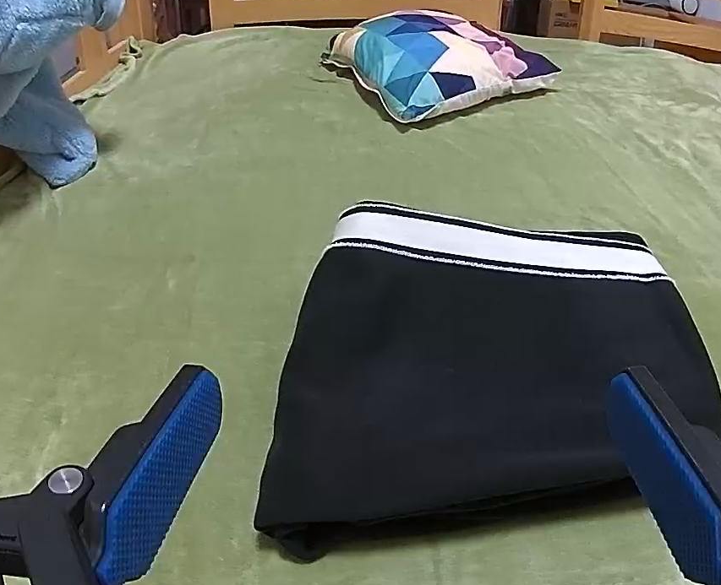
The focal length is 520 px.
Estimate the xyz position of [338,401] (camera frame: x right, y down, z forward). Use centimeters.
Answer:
(-1.6, 7.5, 35.4)

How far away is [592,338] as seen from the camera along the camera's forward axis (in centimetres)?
38.5

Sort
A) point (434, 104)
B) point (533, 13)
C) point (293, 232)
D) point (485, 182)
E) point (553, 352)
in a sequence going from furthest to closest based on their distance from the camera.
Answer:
point (533, 13) → point (434, 104) → point (485, 182) → point (293, 232) → point (553, 352)

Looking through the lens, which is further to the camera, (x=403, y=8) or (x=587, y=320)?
(x=403, y=8)

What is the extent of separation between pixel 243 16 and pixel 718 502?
51.49 inches

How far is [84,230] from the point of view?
0.588m

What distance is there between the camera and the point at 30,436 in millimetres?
368

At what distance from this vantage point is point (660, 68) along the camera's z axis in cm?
103.1

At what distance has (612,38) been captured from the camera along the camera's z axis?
113.8 cm

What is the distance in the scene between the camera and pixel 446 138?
745 mm

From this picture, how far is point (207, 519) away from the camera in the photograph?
0.329 metres

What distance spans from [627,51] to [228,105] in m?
0.975

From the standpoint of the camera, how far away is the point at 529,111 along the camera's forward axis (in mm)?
819

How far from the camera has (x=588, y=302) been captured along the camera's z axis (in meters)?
0.407

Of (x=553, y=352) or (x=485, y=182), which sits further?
(x=485, y=182)

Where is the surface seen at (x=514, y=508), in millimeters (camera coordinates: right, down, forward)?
(103, 154, 332)

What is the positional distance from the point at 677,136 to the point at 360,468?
0.822m

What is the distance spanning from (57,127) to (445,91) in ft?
1.987

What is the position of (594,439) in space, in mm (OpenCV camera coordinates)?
(156, 105, 322)

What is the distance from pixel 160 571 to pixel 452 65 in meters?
0.786

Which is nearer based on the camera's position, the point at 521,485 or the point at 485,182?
the point at 521,485

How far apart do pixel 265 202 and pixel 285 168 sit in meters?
0.086

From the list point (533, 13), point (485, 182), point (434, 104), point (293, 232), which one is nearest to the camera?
point (293, 232)
